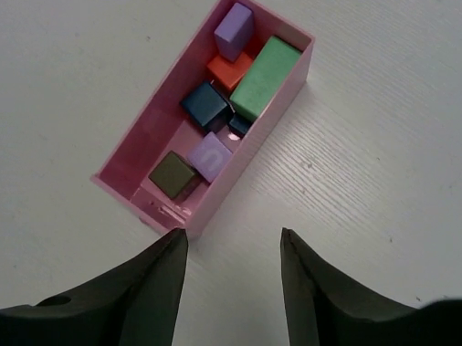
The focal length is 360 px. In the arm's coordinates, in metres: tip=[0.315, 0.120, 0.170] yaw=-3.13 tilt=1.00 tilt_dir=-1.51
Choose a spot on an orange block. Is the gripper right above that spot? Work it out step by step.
Orange block: pixel (228, 73)
Going straight down, the gripper lands at: (256, 237)
Offset right in the image ≈ -0.020 m
Offset up in the image ≈ 0.128 m
Image right, in the arm's axes = (cos(yaw), sin(yaw)) = (cos(-3.13), sin(-3.13)) = (-1.000, -0.012)
Image up, in the arm's axes = (-sin(yaw), cos(yaw)) = (0.012, -1.000)
Move = offset right × image right + offset up × image up = -0.020 × (-1.000, -0.012) + 0.128 × (0.012, -1.000) = (0.022, -0.128) m
New position = tip + move = (0.315, 0.120) + (0.022, -0.128) = (0.337, -0.008) m
Length of the move = √(0.022² + (-0.128)²) = 0.130 m
Lined up (within 0.02 m)? 0.130 ≥ 0.02, so no
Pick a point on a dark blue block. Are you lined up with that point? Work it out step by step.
Dark blue block: pixel (206, 106)
Going straight down, the gripper lands at: (256, 237)
Offset right in the image ≈ -0.037 m
Offset up in the image ≈ 0.103 m
Image right, in the arm's axes = (cos(yaw), sin(yaw)) = (cos(-3.13), sin(-3.13)) = (-1.000, -0.012)
Image up, in the arm's axes = (-sin(yaw), cos(yaw)) = (0.012, -1.000)
Move = offset right × image right + offset up × image up = -0.037 × (-1.000, -0.012) + 0.103 × (0.012, -1.000) = (0.038, -0.103) m
New position = tip + move = (0.315, 0.120) + (0.038, -0.103) = (0.353, 0.017) m
Length of the move = √(0.038² + (-0.103)²) = 0.110 m
Lined up (within 0.02 m)? 0.110 ≥ 0.02, so no
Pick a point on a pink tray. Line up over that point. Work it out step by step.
Pink tray: pixel (162, 129)
Going straight down, the gripper lands at: (256, 237)
Offset right in the image ≈ -0.074 m
Offset up in the image ≈ 0.087 m
Image right, in the arm's axes = (cos(yaw), sin(yaw)) = (cos(-3.13), sin(-3.13)) = (-1.000, -0.012)
Image up, in the arm's axes = (-sin(yaw), cos(yaw)) = (0.012, -1.000)
Move = offset right × image right + offset up × image up = -0.074 × (-1.000, -0.012) + 0.087 × (0.012, -1.000) = (0.075, -0.086) m
New position = tip + move = (0.315, 0.120) + (0.075, -0.086) = (0.390, 0.034) m
Length of the move = √(0.075² + (-0.086)²) = 0.114 m
Lined up before the move (within 0.02 m)? 0.114 ≥ 0.02, so no
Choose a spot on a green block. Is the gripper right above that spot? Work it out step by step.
Green block: pixel (278, 57)
Going straight down, the gripper lands at: (256, 237)
Offset right in the image ≈ 0.020 m
Offset up in the image ≈ 0.132 m
Image right, in the arm's axes = (cos(yaw), sin(yaw)) = (cos(-3.13), sin(-3.13)) = (-1.000, -0.012)
Image up, in the arm's axes = (-sin(yaw), cos(yaw)) = (0.012, -1.000)
Move = offset right × image right + offset up × image up = 0.020 × (-1.000, -0.012) + 0.132 × (0.012, -1.000) = (-0.018, -0.132) m
New position = tip + move = (0.315, 0.120) + (-0.018, -0.132) = (0.297, -0.012) m
Length of the move = √((-0.018)² + (-0.132)²) = 0.133 m
Lined up (within 0.02 m)? 0.133 ≥ 0.02, so no
